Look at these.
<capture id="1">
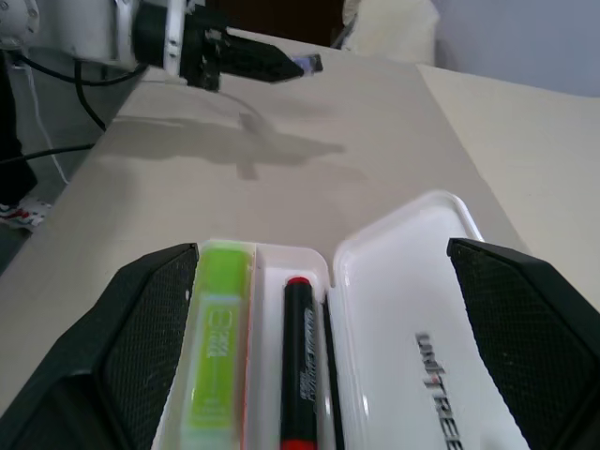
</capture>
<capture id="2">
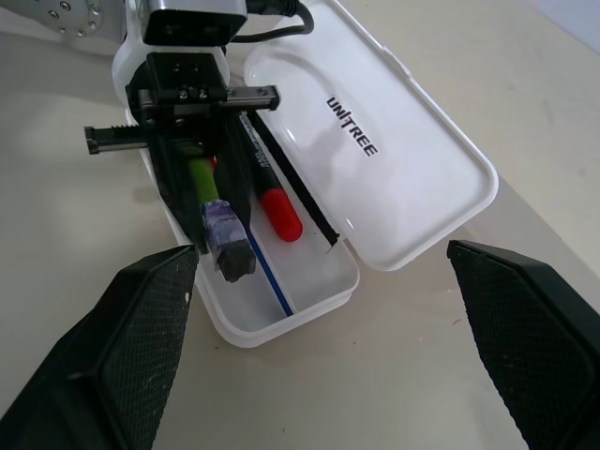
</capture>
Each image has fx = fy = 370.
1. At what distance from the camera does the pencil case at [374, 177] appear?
Roughly 22.6 cm from the viewpoint.
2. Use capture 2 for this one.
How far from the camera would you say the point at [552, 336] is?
It's roughly 6.3 cm from the lens.
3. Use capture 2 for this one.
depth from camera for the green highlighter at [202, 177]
19.5 cm, roughly.
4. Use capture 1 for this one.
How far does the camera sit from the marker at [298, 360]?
The camera is 19.2 cm from the marker at [298, 360].
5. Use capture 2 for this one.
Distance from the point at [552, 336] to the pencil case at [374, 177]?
Approximately 17.0 cm.
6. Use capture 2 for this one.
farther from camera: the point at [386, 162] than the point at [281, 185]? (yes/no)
no
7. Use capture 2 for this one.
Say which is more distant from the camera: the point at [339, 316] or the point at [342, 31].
The farther one is the point at [342, 31].
